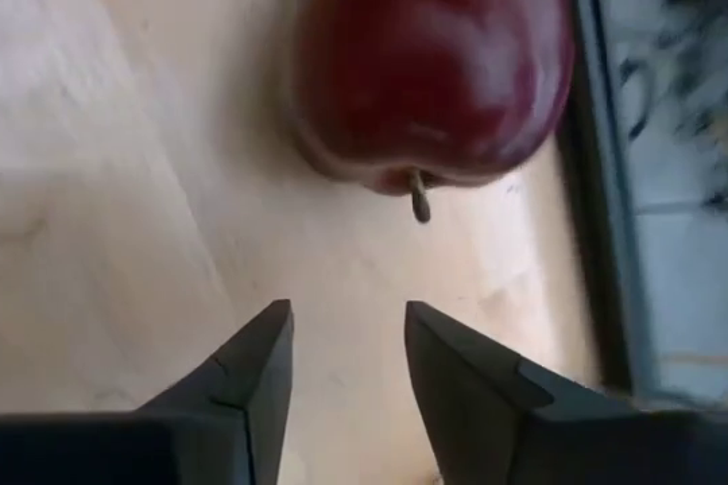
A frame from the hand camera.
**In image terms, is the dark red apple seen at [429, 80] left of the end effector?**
No.

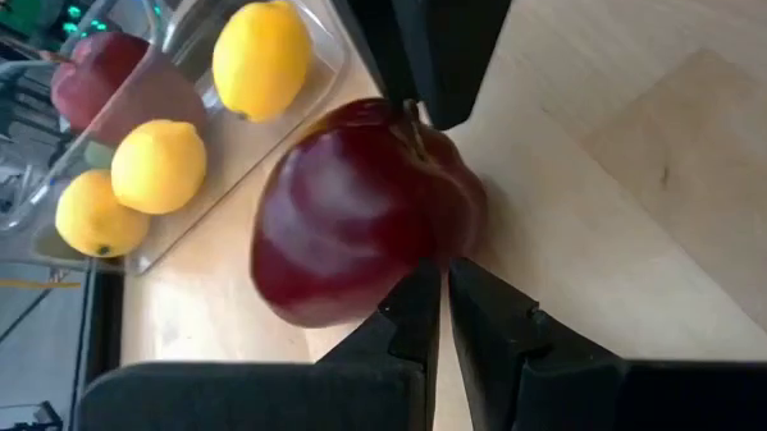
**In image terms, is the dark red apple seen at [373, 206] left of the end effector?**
Yes.

